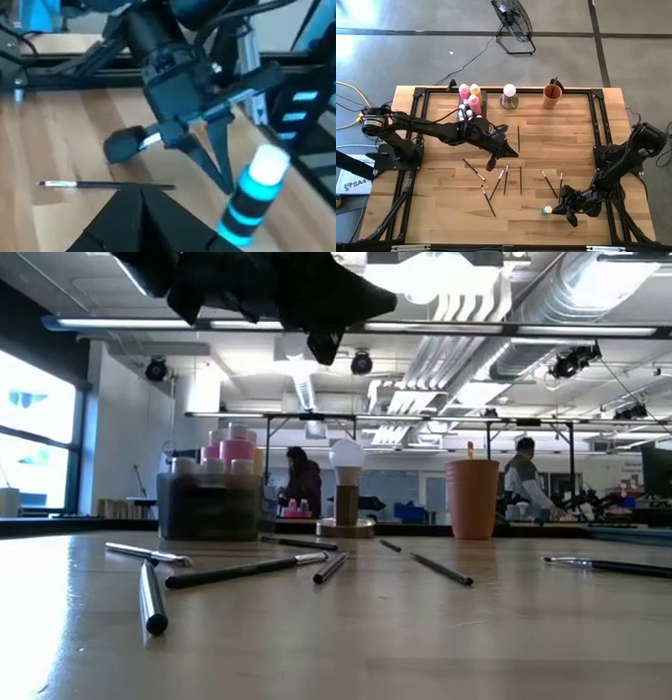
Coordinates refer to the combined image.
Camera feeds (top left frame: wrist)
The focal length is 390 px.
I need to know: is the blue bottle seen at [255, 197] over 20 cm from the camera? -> Yep.
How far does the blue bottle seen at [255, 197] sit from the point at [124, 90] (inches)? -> Roughly 11.2 in in a straight line.
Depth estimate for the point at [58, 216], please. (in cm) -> Estimated at 35.0 cm.
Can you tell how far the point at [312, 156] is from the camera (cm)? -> Somewhere near 208.6 cm.
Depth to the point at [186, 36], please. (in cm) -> 39.9 cm or so.
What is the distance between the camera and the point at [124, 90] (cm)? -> Close to 56.3 cm.
